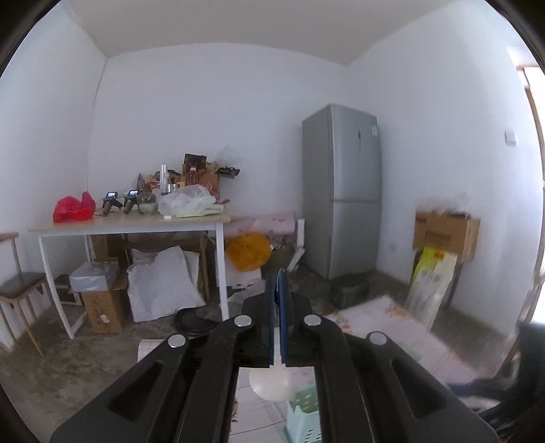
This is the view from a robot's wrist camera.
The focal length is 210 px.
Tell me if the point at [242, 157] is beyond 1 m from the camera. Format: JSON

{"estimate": true}

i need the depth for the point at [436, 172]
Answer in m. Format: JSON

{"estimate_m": 1.23}

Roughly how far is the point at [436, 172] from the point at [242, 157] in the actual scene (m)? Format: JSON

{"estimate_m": 1.77}

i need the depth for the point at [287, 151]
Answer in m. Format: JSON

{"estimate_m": 2.08}

